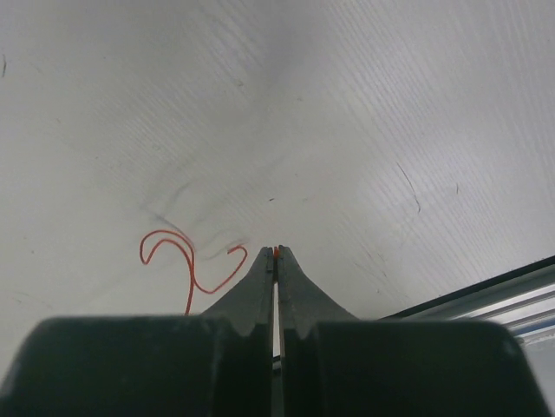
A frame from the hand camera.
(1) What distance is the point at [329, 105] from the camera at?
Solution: Approx. 19.7 cm.
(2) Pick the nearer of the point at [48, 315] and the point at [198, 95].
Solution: The point at [198, 95].
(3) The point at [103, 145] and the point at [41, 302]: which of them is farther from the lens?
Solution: The point at [41, 302].
